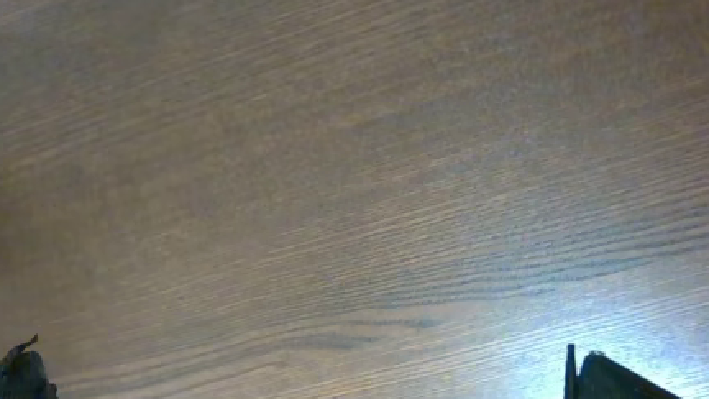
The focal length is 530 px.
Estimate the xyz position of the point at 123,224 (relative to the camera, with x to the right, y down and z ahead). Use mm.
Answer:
(-154, 16, 344)

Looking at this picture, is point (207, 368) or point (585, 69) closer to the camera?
point (585, 69)

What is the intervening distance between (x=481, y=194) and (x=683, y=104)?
0.418 ft

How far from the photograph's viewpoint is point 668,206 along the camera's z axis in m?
0.329

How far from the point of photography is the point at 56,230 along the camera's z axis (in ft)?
1.137

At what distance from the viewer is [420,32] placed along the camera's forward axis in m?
0.329

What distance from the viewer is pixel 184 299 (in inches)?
13.60

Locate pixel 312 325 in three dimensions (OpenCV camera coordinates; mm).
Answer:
(-27, 81, 343)

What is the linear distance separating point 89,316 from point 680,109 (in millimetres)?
394

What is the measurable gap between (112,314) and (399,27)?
26.6 centimetres

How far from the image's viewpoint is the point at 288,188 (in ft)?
1.109

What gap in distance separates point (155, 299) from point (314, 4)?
218 millimetres

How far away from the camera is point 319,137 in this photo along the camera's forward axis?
33.5 cm

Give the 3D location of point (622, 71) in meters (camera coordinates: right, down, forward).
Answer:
(0.158, -0.076, 0.325)

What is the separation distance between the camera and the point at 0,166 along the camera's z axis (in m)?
0.346

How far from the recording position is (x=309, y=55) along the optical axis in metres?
0.332

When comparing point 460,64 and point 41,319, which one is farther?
point 41,319

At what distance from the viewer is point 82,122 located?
1.120ft

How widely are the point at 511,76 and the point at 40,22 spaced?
30.9cm

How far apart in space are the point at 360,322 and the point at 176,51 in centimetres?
21.1
